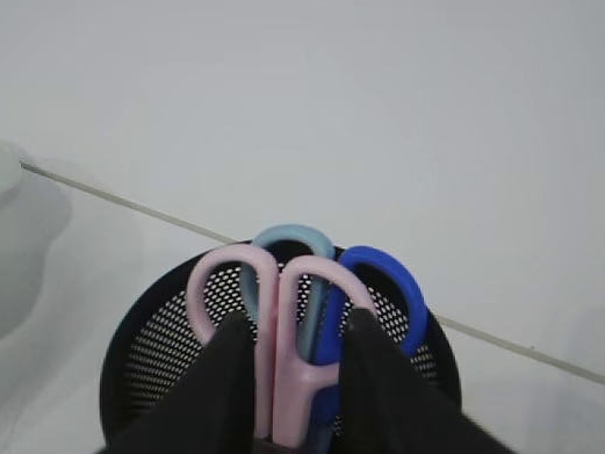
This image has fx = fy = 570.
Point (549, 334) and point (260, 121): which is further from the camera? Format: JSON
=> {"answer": "point (260, 121)"}
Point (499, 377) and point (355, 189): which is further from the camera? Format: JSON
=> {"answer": "point (355, 189)"}
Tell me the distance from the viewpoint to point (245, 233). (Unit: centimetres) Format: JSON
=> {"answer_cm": 31.6}
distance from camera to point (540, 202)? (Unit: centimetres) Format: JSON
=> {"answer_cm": 35.0}
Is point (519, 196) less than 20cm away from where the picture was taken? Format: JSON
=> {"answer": false}
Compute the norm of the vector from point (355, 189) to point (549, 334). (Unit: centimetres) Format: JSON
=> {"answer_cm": 13.4}
